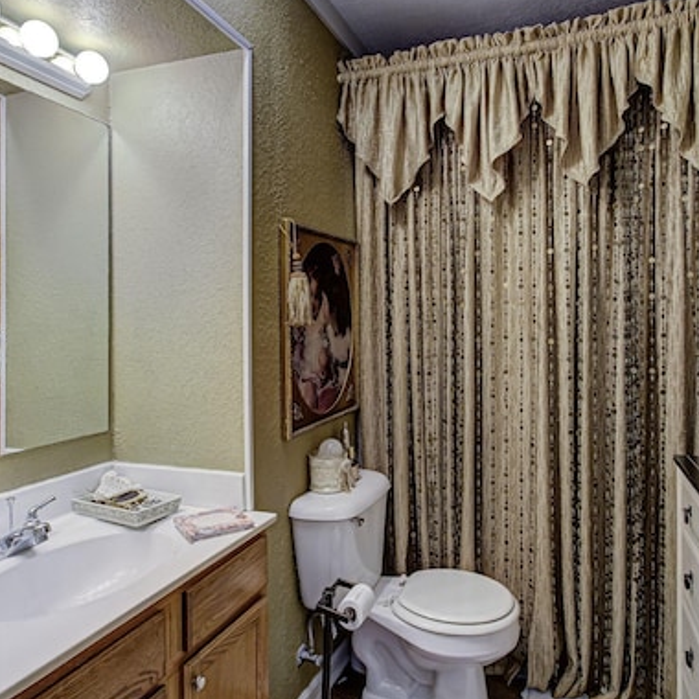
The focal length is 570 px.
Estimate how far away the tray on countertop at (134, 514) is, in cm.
161.5
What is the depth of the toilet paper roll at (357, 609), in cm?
181.1
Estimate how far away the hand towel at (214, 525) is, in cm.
157.5
